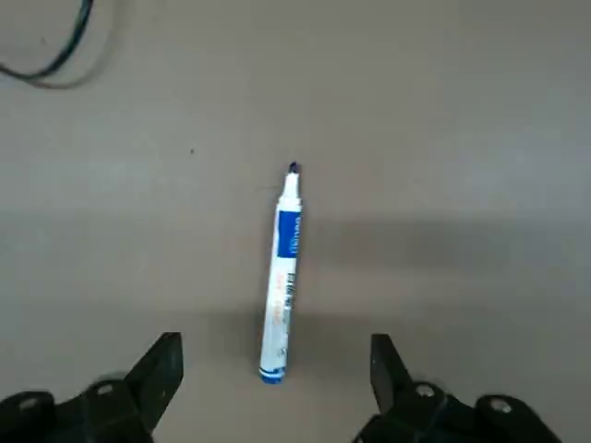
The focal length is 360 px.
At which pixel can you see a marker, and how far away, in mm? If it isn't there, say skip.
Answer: <282, 278>, 219 mm
